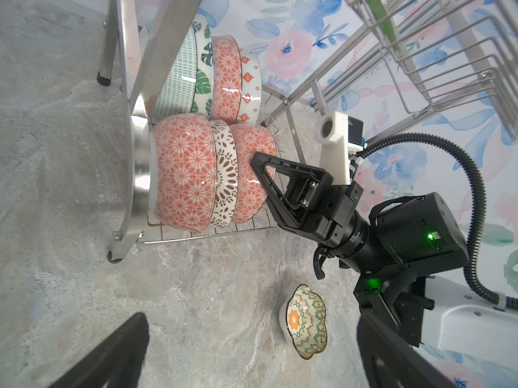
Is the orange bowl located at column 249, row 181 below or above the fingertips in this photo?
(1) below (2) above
(2) above

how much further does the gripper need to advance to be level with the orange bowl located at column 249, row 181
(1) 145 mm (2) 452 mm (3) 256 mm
(1) 145 mm

